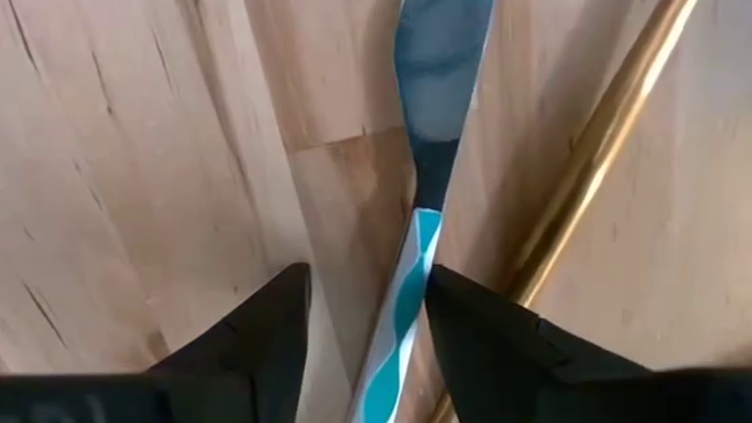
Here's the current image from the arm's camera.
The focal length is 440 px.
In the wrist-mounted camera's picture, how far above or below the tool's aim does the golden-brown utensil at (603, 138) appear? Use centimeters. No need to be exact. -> Up by 4cm.
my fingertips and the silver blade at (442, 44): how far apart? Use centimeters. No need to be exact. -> Approximately 6cm.
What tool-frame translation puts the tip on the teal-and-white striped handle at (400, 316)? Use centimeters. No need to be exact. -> Right by 1cm, down by 0cm and back by 1cm.
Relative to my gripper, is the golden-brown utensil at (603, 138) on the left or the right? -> Right.
